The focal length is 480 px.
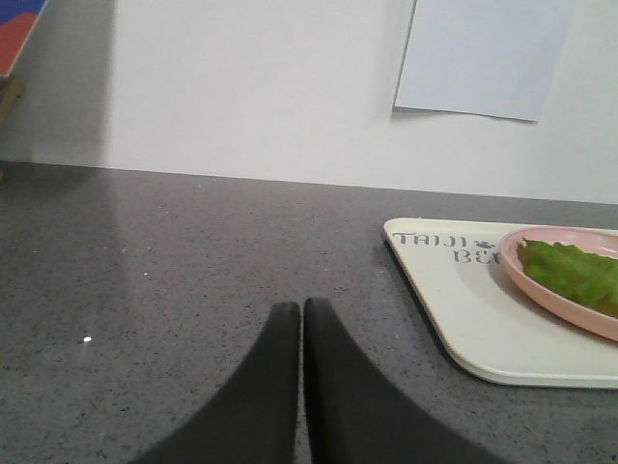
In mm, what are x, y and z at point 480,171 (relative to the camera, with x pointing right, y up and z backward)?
(268, 54, -704)

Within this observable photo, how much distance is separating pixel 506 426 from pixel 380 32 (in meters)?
0.511

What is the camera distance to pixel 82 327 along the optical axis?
12.74 inches

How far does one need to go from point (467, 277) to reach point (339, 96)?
0.331 meters

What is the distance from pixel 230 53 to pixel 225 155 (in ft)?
0.457

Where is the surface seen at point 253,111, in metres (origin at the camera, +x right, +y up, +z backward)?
(-0.061, 0.136, -0.672)

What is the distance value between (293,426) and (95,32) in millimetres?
678

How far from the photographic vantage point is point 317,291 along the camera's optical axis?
396mm

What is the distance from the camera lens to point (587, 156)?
0.698 metres

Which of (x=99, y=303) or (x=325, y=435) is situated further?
(x=99, y=303)

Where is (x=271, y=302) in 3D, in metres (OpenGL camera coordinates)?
(-0.020, -0.073, -0.373)

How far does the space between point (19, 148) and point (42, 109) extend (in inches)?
2.65

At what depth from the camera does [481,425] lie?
0.876 ft

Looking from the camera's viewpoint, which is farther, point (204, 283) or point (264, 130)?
point (264, 130)

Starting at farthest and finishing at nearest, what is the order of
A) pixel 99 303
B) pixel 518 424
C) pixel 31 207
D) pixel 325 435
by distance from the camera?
pixel 31 207 > pixel 99 303 > pixel 518 424 > pixel 325 435

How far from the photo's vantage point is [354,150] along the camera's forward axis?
69.1 cm

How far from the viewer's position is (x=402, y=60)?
0.648 meters

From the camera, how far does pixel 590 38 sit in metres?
0.642

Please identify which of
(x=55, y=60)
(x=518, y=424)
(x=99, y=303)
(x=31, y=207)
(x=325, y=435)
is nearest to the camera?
(x=325, y=435)

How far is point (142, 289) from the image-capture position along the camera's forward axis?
37.7 centimetres

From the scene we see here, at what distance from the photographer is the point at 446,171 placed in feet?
2.307

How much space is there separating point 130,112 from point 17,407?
1.604 feet

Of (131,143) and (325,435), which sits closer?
(325,435)
